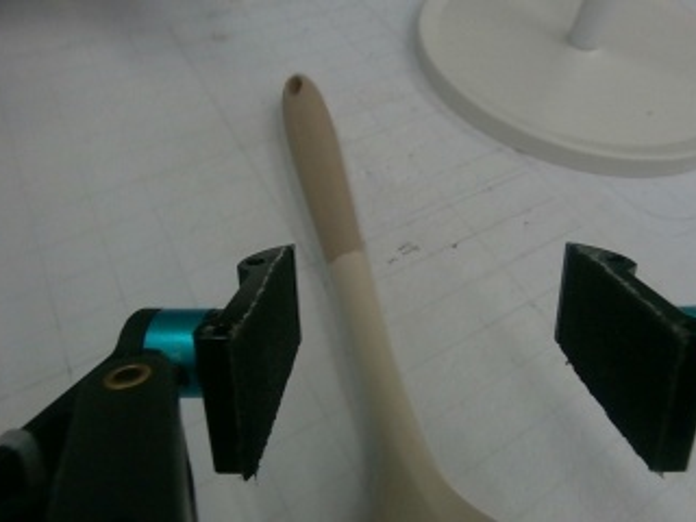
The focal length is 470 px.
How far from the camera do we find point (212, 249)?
20.3cm

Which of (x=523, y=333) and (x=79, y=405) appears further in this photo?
(x=523, y=333)

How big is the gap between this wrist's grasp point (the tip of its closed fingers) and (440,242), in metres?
0.100

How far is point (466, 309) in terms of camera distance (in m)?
0.188

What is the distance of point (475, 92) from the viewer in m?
0.251

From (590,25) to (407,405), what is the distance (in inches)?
9.73

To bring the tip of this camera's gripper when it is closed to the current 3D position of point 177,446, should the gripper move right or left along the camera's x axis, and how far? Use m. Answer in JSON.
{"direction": "left", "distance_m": 0.036}

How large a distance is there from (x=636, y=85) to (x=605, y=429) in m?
0.204

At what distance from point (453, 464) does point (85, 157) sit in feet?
0.695

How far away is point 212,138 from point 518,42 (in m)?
0.191

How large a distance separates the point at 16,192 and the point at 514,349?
0.225 meters

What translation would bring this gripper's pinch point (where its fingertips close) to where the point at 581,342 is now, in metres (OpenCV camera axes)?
(0.031, 0.010, -0.019)

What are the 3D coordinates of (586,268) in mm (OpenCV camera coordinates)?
(48, 2, 92)

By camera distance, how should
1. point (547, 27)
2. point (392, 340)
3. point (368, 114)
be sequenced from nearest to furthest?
point (392, 340) → point (368, 114) → point (547, 27)

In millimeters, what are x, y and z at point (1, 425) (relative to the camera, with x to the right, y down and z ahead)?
(-113, 54, 162)

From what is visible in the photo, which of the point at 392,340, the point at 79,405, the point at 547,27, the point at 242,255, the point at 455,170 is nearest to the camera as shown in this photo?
the point at 79,405

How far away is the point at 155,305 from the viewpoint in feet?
0.614

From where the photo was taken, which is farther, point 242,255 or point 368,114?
point 368,114

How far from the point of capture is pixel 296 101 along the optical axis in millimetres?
239

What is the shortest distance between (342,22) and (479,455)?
0.271 metres

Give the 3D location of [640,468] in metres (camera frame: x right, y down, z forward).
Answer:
(0.100, 0.071, 0.154)

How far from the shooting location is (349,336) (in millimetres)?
181

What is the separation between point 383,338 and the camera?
0.180m

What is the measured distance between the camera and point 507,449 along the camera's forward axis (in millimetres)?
158

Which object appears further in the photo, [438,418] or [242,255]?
[242,255]

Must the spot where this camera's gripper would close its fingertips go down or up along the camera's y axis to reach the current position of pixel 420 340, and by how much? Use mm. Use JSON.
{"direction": "down", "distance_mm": 24}

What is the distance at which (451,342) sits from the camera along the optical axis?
0.180 meters
